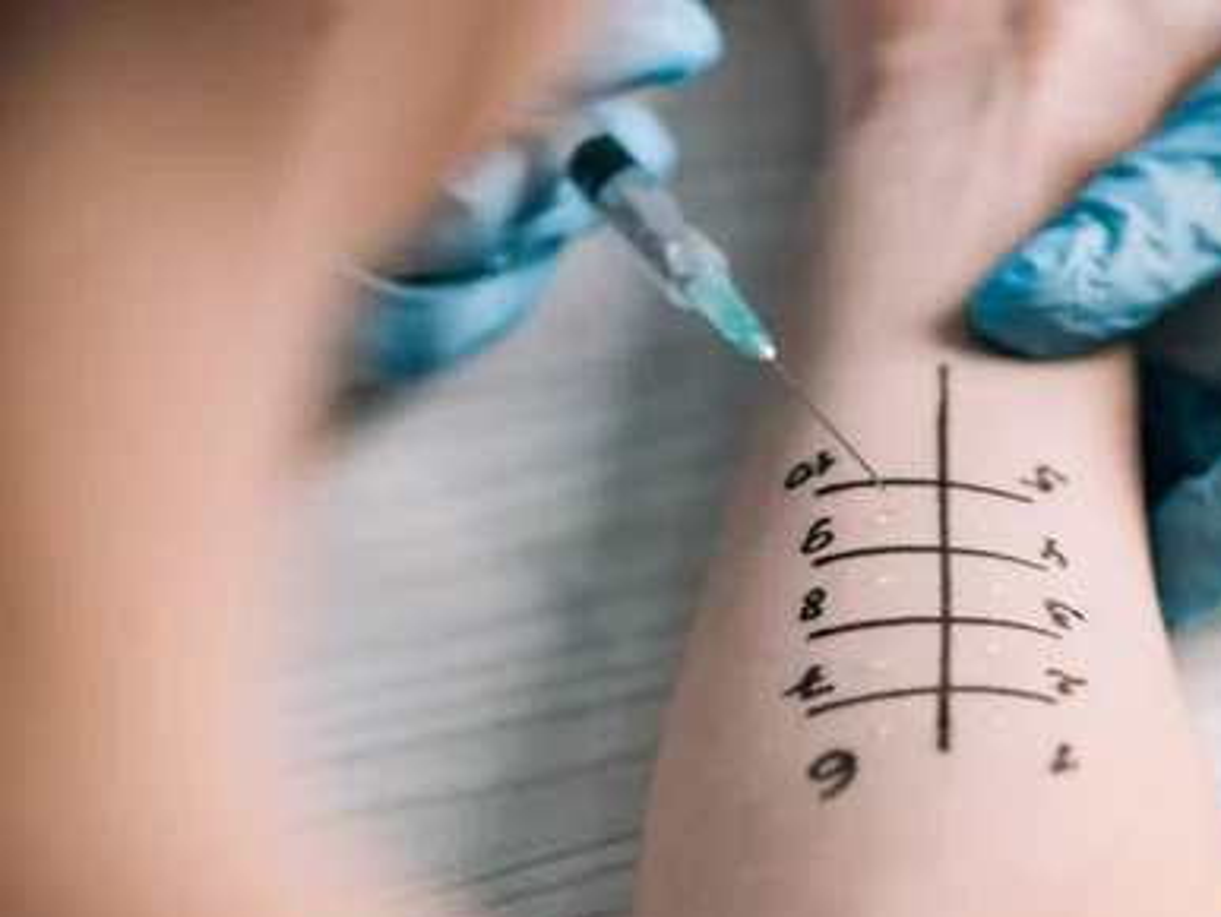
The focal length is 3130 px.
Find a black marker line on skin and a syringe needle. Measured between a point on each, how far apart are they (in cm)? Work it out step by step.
Black marker line on skin: pixel (944, 570), depth ≈ 56.3 cm
Syringe needle: pixel (827, 422), depth ≈ 59.7 cm
Gap across the image ≈ 3.7 cm
Depth gap = 59.7 - 56.3 = 3.4 cm
Distance = sqrt(gap across the image^2 + depth gap^2) = sqrt(3.7^2 + 3.4^2) = 5.0 cm
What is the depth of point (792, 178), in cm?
71.2
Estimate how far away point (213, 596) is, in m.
0.363
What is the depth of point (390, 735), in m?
0.595
